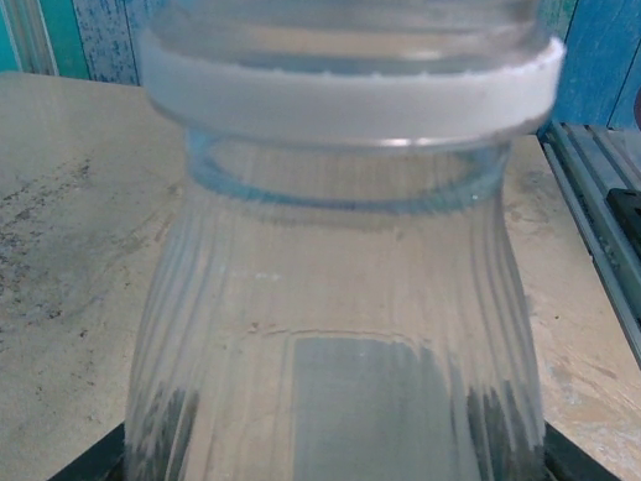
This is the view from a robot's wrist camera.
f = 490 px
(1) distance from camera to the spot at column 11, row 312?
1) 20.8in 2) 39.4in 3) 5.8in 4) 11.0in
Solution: 4
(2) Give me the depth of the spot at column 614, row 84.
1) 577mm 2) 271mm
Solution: 1
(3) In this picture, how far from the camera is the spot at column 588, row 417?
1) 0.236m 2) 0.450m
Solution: 1
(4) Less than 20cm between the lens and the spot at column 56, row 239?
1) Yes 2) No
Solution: 2
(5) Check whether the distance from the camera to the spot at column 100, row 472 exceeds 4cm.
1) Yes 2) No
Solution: 1
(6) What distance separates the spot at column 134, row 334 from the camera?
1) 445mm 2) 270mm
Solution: 2
